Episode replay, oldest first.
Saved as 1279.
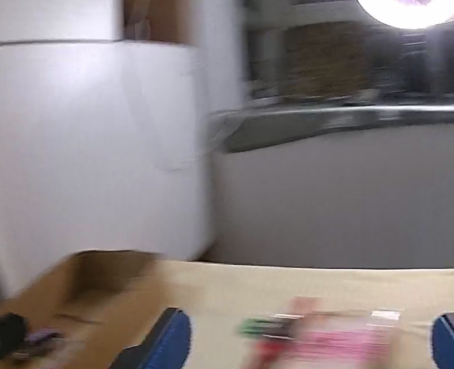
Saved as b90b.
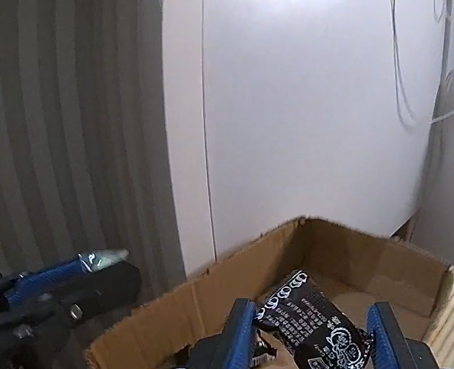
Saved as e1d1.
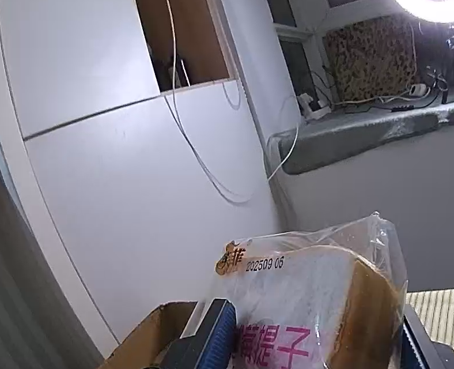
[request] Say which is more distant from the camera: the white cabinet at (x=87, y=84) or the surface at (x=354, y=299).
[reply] white cabinet at (x=87, y=84)
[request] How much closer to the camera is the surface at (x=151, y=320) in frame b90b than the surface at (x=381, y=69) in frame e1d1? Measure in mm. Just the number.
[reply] 1067
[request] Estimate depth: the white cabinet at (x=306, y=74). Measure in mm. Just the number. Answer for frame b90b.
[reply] 353
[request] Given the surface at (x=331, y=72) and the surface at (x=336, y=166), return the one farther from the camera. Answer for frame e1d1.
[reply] surface at (x=331, y=72)
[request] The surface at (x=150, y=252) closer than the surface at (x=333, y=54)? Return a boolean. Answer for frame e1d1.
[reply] true
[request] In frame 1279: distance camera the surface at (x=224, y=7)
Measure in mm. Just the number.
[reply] 1017
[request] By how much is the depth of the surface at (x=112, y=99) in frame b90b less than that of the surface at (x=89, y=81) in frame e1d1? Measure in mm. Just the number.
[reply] 229
